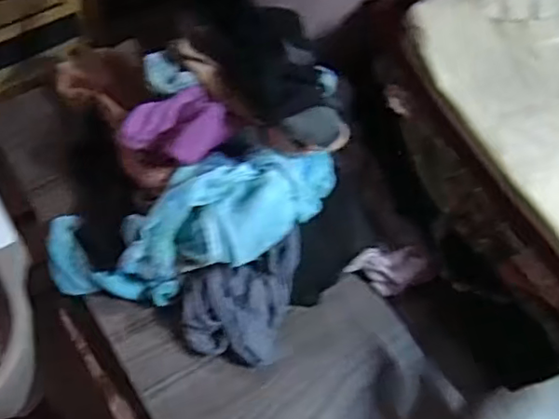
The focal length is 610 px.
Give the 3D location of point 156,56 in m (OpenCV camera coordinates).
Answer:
(-0.113, -0.141, 0.546)

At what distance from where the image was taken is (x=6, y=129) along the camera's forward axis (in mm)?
624

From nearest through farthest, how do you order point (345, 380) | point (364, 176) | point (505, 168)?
1. point (505, 168)
2. point (345, 380)
3. point (364, 176)

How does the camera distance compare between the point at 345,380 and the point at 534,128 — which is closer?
the point at 534,128

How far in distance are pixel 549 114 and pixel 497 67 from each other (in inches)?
2.19

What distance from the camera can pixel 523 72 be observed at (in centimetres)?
50.4

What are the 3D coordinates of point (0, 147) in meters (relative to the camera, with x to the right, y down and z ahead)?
(-0.292, -0.065, 0.611)

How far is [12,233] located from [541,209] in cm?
46.0

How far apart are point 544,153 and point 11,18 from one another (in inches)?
22.52

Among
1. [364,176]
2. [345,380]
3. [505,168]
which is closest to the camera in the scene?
[505,168]

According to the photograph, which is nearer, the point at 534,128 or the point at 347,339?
the point at 534,128

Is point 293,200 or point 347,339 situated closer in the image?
point 293,200

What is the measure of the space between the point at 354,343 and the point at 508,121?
238 mm

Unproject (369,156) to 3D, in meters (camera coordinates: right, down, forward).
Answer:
(0.089, -0.053, 0.618)

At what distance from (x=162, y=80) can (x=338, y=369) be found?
308 mm

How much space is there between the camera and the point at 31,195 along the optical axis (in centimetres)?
59.6

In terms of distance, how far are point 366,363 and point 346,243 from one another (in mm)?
112

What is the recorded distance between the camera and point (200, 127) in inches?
19.97

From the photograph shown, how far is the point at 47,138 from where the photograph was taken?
24.27 inches

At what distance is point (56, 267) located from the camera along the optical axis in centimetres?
54.9

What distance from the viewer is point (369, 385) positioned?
1.823ft

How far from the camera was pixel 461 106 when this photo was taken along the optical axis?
0.497 meters

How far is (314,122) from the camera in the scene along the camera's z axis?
47.3cm
